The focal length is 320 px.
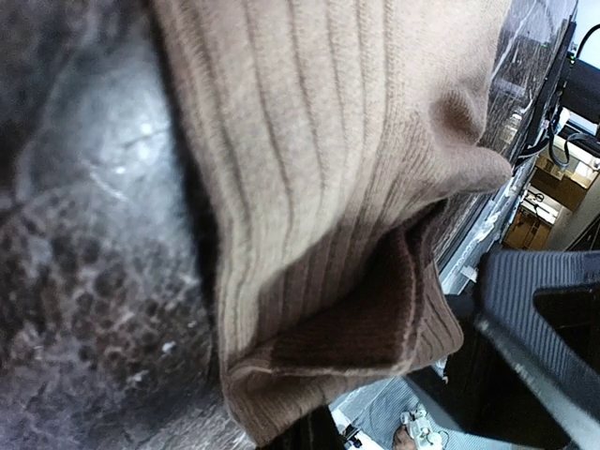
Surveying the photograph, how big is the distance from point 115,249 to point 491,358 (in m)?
0.151

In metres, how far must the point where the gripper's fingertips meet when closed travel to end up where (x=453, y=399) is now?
0.070

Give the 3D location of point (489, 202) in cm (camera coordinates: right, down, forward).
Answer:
(16.9, -2.0, 23.9)

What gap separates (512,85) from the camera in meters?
0.127

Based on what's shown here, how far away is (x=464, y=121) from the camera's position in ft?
0.259

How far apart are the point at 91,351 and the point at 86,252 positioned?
1.8 cm

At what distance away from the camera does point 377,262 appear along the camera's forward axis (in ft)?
0.261

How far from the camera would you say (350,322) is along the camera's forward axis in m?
0.069

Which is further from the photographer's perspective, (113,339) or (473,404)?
(473,404)

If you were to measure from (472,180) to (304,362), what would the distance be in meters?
0.070

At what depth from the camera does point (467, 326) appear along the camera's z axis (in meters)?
0.127

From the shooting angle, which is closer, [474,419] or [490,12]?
[490,12]

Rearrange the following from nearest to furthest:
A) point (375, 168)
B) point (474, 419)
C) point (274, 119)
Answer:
1. point (274, 119)
2. point (375, 168)
3. point (474, 419)

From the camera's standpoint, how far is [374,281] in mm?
77

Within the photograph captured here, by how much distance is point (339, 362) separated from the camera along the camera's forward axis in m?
0.062

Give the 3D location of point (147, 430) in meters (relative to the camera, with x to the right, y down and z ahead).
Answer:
(-0.035, 0.050, 0.062)

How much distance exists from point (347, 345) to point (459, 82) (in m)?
0.070

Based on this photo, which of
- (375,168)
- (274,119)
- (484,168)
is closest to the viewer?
(274,119)

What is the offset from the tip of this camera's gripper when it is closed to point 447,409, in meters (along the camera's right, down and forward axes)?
(0.062, 0.022, 0.015)

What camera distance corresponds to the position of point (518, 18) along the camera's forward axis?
3.55 inches

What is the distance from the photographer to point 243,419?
6.5 centimetres

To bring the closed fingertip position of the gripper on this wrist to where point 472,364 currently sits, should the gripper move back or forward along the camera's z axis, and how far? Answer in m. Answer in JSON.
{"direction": "forward", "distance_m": 0.025}

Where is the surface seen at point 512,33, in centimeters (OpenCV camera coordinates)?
(8.9, -7.8, 9.2)

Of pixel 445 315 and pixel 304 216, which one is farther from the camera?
pixel 445 315

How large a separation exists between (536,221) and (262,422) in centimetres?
487.9

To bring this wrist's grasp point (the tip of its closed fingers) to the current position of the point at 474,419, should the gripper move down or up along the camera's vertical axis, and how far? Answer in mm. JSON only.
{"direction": "down", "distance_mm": 31}
